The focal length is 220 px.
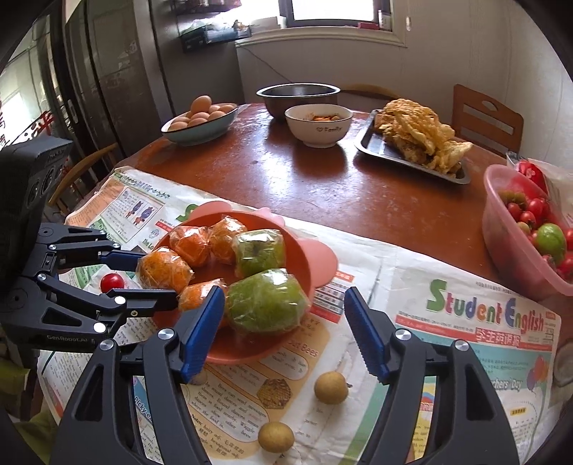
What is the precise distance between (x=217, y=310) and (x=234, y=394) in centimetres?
7.8

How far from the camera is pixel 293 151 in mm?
346

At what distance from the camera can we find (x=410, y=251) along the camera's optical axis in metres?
0.19

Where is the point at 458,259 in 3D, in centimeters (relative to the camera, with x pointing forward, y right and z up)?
(18.0, 18.7, -2.5)

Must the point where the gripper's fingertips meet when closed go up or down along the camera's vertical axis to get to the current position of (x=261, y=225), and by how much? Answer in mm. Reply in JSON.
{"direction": "up", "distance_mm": 46}

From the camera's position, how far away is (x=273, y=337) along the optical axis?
0.13 meters

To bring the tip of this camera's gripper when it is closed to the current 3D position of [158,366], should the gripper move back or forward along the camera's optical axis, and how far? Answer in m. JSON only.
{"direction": "back", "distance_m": 0.074}

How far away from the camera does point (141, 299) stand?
122mm

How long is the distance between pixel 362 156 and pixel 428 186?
11.6 cm

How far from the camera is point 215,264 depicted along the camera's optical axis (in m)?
0.19

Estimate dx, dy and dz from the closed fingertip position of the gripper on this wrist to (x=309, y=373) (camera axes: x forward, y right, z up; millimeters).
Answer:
(5, 17, -62)

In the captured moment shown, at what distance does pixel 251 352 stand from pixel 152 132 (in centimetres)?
96.5

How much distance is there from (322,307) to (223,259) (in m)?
0.09

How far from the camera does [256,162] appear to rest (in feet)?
1.09

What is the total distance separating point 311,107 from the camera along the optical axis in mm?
364

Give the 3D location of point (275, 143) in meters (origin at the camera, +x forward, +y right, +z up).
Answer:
(0.373, -0.016, 0.167)

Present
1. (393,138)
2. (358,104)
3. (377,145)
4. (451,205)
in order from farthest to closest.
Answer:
(358,104) → (377,145) → (393,138) → (451,205)

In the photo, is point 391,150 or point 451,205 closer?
point 451,205

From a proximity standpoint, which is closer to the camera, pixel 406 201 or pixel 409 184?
pixel 406 201

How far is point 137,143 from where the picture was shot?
0.83 meters

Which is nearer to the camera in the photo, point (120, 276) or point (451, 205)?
point (120, 276)

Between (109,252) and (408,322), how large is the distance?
0.25 metres

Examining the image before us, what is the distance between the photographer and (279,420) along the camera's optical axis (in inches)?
4.39

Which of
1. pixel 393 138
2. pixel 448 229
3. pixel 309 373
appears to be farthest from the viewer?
pixel 393 138

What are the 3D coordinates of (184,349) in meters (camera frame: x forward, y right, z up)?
(0.069, -0.038, -0.043)

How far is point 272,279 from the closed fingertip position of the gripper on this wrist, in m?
0.01

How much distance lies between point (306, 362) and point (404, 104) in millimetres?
409
